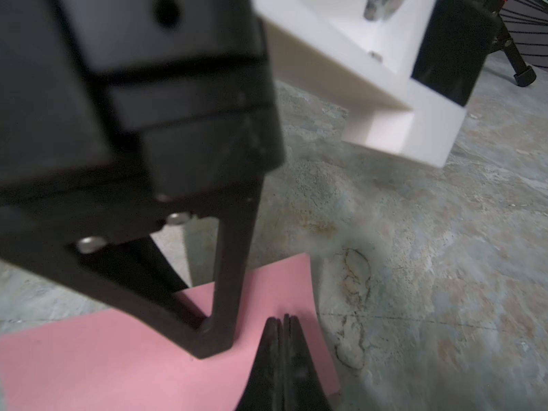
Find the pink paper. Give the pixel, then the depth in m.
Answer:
(103,356), 0.095 m

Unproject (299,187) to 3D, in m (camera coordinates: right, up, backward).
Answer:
(0.018, 0.012, -0.160)

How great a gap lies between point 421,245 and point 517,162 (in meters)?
0.147

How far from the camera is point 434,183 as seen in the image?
0.173m

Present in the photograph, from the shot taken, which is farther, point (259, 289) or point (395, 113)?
point (259, 289)

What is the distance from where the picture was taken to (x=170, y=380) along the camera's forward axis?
9.3 centimetres

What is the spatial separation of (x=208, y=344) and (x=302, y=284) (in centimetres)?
4.8

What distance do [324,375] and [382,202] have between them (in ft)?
0.345

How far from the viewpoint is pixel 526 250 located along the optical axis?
14.0cm

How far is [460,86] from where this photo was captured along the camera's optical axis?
76 millimetres

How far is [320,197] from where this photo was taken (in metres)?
0.155

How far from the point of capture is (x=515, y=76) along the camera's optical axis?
0.906ft

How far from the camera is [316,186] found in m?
0.161

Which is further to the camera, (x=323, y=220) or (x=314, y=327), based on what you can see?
(x=323, y=220)

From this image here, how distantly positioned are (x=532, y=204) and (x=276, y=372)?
217 millimetres

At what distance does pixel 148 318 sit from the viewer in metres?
0.077

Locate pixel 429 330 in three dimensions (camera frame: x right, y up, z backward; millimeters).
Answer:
(75, -56, -110)

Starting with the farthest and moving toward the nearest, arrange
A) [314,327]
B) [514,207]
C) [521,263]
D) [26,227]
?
[514,207], [521,263], [314,327], [26,227]
